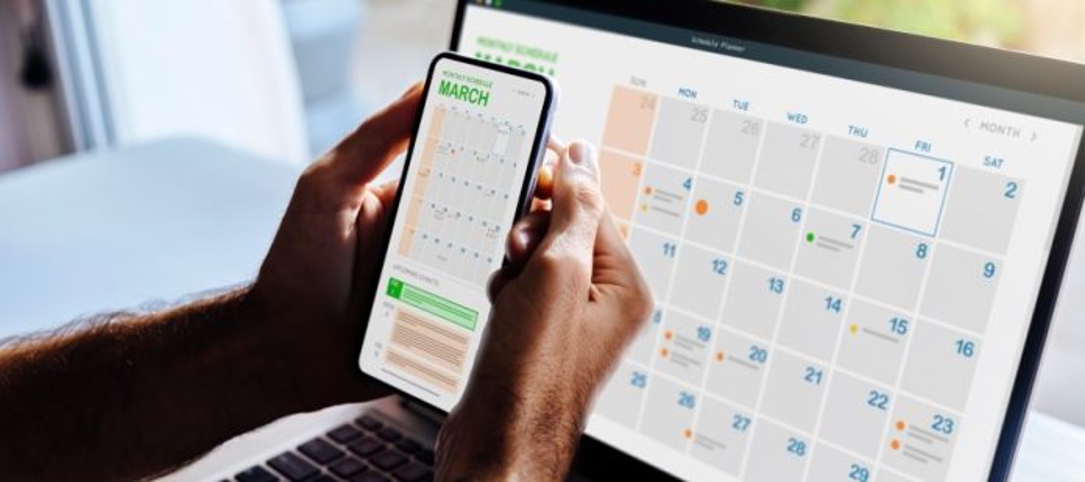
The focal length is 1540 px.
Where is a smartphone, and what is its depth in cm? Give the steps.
Pixel: (452, 222)
Opposite edges: (406, 393), (499, 66)
Size in the image = sqrt((499 - 406)^2 + (393 - 66)^2) = 340 px
Physical size ≈ 14.2 cm
Distance from the camera = focal length * physical size / size in the image = 1540 * 14.2 / 340 = 64.3 cm
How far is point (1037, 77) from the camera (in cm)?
55.1
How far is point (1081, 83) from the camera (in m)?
0.54
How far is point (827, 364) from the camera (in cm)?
59.3
